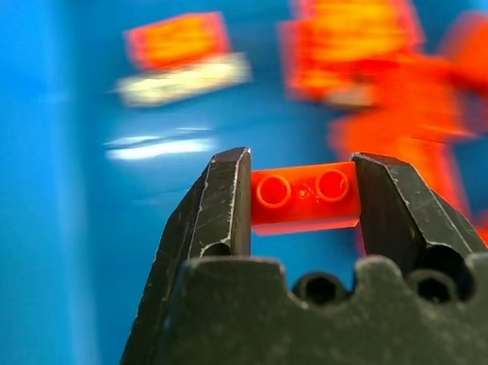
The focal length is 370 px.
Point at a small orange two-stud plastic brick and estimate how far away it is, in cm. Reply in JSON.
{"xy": [304, 198], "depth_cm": 10.5}
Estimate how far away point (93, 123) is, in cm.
16.5
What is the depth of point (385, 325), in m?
0.052
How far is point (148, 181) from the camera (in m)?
0.160
